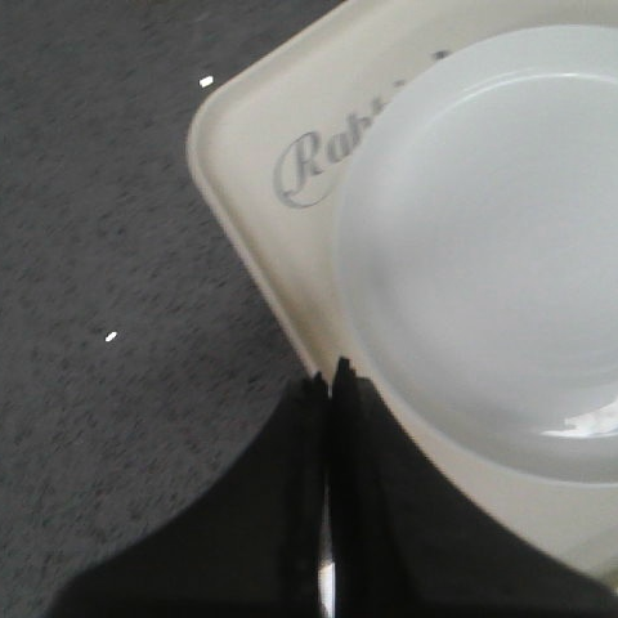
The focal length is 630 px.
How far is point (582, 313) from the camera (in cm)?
26.0
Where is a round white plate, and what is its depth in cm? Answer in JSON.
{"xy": [540, 260], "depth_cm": 26.7}
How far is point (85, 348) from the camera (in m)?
0.309
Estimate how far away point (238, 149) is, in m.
0.305
